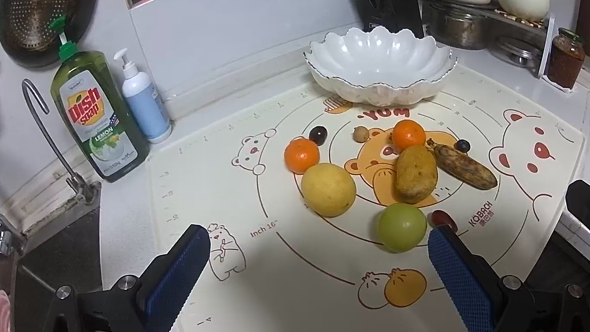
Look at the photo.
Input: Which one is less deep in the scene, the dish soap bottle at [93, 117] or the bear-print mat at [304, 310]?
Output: It looks like the bear-print mat is nearer.
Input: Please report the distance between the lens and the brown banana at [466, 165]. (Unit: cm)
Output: It's roughly 28.7 centimeters from the lens.
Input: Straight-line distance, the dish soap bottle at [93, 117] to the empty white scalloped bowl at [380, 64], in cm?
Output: About 55.7 centimeters, straight-line.
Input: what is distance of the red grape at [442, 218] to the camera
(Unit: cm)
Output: Around 25.0 centimeters.
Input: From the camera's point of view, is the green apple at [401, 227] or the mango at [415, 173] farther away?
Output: The mango is more distant.
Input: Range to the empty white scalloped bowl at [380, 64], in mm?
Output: Estimated at 543 millimeters.
